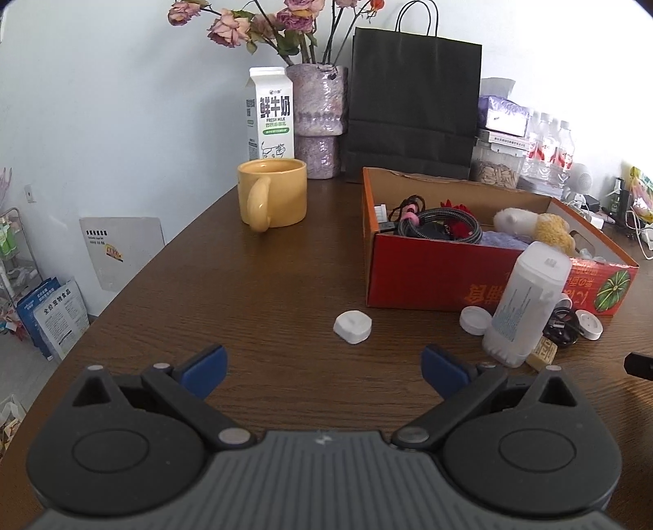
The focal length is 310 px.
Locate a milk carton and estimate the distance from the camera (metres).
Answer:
[269,114], 0.485 metres

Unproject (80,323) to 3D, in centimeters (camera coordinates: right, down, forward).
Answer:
(-112.5, 23.8, 105.8)

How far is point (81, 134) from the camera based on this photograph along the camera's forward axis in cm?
68.9

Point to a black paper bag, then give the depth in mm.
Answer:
[412,107], 502 mm

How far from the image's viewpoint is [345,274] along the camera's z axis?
1.005 ft

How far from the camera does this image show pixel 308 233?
1.259 ft

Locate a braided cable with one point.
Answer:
[441, 228]

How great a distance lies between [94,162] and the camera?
2.428 feet

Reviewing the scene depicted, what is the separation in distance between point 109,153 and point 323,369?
95.4 centimetres

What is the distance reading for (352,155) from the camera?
0.567 metres

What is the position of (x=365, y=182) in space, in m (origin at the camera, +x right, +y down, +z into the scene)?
(0.047, -0.104, 0.340)

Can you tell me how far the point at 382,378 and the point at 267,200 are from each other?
232 millimetres

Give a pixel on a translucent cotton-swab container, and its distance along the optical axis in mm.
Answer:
[526,301], 173 mm

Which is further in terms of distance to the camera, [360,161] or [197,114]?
[197,114]

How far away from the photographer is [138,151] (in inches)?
28.09

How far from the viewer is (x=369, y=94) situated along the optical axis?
502 millimetres

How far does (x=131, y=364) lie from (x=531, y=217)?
490mm

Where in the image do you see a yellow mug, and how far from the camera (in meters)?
[272, 197], 0.369 meters

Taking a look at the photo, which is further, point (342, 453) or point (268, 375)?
point (268, 375)

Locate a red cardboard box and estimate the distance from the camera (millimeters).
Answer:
(432,281), 235 millimeters

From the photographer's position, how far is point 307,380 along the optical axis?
0.195 metres

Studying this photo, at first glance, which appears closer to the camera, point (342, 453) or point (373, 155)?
point (342, 453)

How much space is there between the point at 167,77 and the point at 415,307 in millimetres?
802
